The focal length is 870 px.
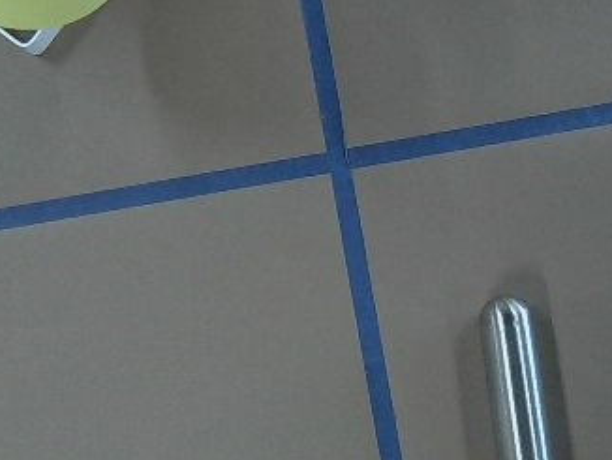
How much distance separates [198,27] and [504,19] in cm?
14.1

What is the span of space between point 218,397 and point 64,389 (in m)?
0.07

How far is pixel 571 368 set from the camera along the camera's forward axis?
0.39 metres

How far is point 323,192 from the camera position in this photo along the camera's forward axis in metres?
0.40

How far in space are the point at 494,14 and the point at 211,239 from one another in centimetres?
16.7

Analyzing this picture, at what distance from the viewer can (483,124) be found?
0.40 meters

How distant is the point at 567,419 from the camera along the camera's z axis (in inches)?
15.27

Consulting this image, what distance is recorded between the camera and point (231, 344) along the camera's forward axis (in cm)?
40.1

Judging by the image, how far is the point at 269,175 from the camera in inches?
15.92

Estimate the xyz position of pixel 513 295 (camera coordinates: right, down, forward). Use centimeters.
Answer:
(9.5, 3.0, 39.2)

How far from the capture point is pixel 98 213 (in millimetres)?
409

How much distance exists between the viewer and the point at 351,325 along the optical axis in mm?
397

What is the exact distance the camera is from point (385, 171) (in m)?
0.40

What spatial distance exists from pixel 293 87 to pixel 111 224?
4.10 inches

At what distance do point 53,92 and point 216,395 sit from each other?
157mm

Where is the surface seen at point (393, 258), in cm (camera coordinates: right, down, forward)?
(4.0, 1.3, 39.8)

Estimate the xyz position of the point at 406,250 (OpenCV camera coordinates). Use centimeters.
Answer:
(4.6, 0.9, 39.8)

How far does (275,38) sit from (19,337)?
17.9 centimetres
